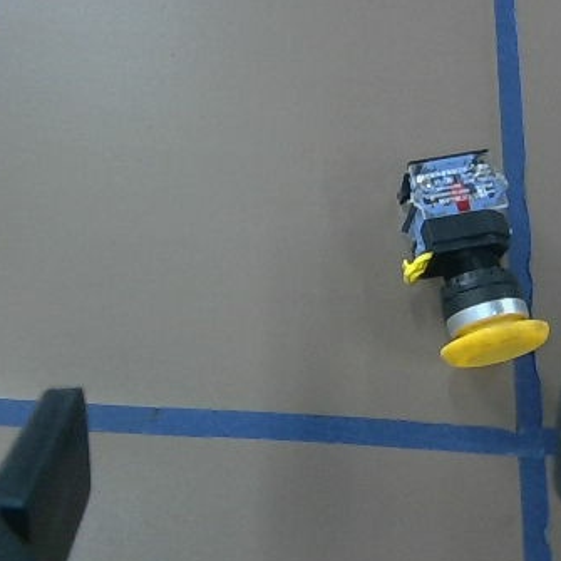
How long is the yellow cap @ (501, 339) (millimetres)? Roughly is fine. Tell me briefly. Looks like 38 mm.
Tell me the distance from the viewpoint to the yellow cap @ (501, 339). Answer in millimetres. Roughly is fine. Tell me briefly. It's roughly 269 mm from the lens.
